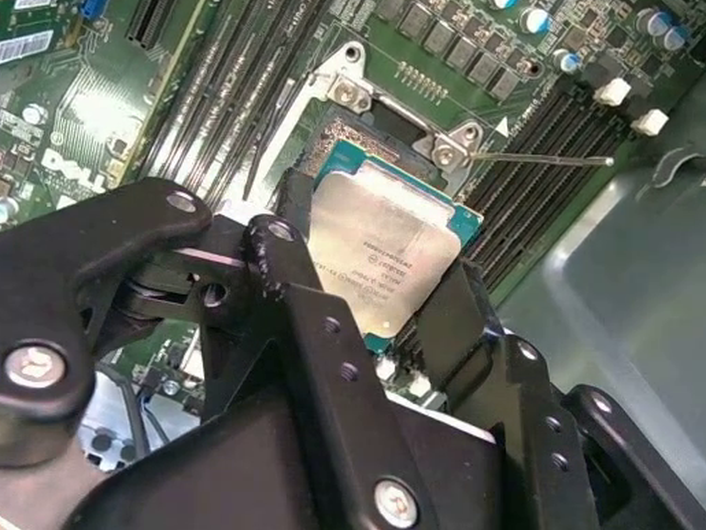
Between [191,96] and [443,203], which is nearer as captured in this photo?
[443,203]

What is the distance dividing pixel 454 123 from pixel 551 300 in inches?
3.36

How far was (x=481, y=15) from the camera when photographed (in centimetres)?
19.8

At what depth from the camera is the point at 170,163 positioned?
0.712 ft

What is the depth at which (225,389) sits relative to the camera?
9.7 cm

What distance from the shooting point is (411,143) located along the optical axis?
0.718 feet

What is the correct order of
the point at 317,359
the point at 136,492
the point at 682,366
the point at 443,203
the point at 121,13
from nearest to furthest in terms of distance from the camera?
the point at 136,492 < the point at 317,359 < the point at 443,203 < the point at 682,366 < the point at 121,13

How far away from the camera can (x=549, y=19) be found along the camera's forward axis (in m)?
0.199

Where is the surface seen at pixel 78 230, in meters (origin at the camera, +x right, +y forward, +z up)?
(-0.042, 0.082, 0.005)

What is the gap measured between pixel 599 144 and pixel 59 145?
21.8cm

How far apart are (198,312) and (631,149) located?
0.196 meters

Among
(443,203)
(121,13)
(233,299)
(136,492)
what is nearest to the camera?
(136,492)

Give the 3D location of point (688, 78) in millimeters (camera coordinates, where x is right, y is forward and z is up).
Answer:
(132, 214, 73)

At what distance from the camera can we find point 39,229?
0.077m

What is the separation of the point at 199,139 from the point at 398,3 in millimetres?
90

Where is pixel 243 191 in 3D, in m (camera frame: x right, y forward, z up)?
(-0.046, 0.225, 0.031)

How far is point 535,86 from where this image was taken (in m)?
0.212

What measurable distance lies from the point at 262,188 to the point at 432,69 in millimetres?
82

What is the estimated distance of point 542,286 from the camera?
243 mm

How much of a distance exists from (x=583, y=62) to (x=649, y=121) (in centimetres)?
3.3

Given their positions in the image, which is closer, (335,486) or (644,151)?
(335,486)

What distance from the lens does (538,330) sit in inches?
9.07

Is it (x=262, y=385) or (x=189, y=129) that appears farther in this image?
(x=189, y=129)
